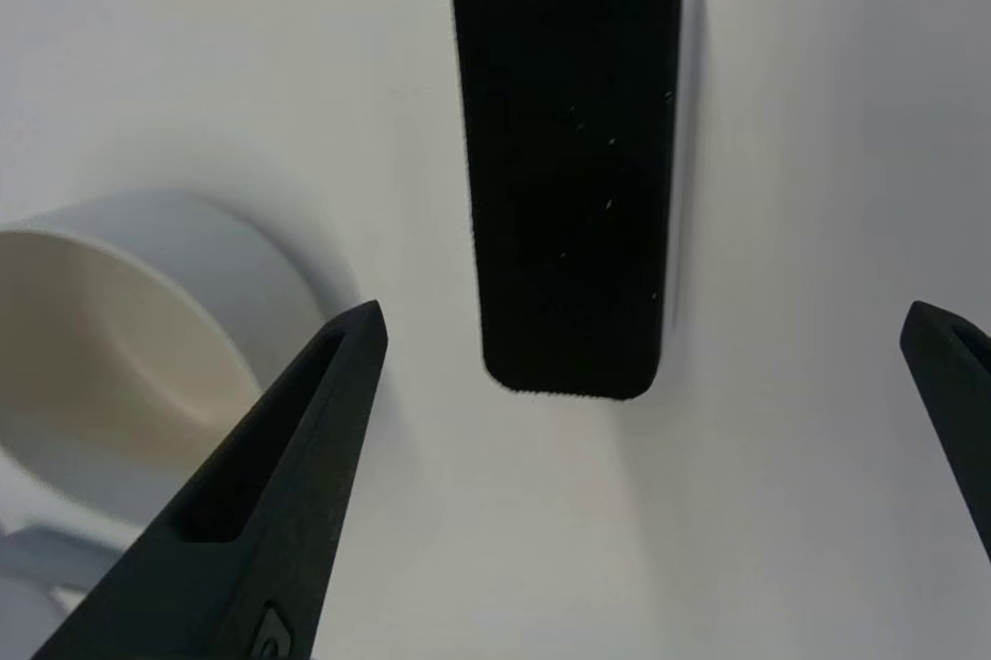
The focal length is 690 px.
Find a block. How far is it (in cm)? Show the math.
Position in the image: (570, 175)
Edges: (469, 182), (672, 182)
Apparent size = 672 - 469 = 203 px
Real size ≈ 6.4 cm
Depth = focal length * real size / apparent size = 690 * 6.4 / 203 = 21.8 cm
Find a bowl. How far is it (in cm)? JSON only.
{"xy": [91, 358], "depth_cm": 26.1}
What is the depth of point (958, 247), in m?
0.223
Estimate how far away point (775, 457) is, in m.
0.276
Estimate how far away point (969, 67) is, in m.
0.197
